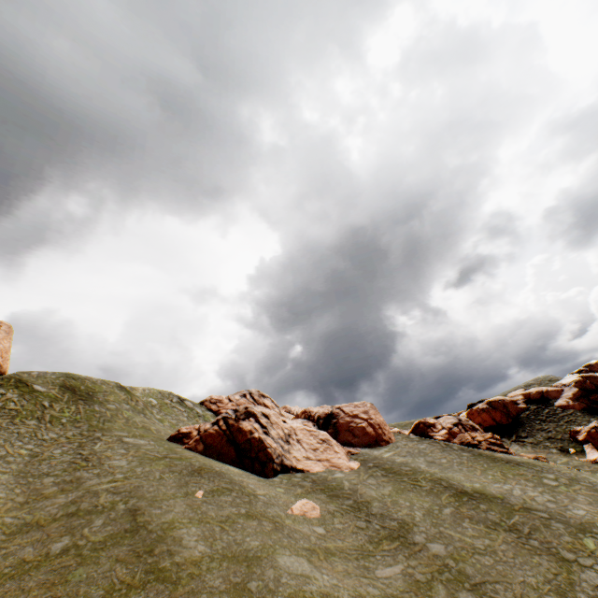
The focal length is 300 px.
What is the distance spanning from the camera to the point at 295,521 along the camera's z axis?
18.2 m

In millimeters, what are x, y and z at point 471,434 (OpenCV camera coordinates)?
(20666, 16298, 35844)

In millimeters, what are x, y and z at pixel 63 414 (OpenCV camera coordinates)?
(-24029, 11753, 30453)

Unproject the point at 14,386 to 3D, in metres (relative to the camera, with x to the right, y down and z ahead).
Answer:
(-29.78, 9.14, 31.30)

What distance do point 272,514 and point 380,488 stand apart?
31.9 ft

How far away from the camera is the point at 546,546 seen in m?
16.5

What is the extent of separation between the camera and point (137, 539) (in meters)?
14.1

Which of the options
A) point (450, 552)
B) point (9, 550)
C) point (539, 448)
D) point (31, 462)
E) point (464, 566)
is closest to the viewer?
point (9, 550)

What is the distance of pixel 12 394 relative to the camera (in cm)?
3011

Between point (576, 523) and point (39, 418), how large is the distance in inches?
1698

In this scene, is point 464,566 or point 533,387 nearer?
point 464,566

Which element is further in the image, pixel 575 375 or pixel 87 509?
pixel 575 375

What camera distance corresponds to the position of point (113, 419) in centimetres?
3200

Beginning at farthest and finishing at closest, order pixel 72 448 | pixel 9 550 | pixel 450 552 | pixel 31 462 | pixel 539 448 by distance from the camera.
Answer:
pixel 539 448 → pixel 72 448 → pixel 31 462 → pixel 450 552 → pixel 9 550

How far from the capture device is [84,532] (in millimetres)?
14625

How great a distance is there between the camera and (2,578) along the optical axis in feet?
38.5

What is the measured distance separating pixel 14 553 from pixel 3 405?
71.4 feet

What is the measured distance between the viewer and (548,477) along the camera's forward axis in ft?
82.1

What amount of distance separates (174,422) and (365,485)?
27106 mm

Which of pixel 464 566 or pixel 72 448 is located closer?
pixel 464 566

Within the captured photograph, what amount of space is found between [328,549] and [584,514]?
1710 cm

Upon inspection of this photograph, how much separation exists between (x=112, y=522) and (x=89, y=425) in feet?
60.2

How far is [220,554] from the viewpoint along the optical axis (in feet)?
44.9
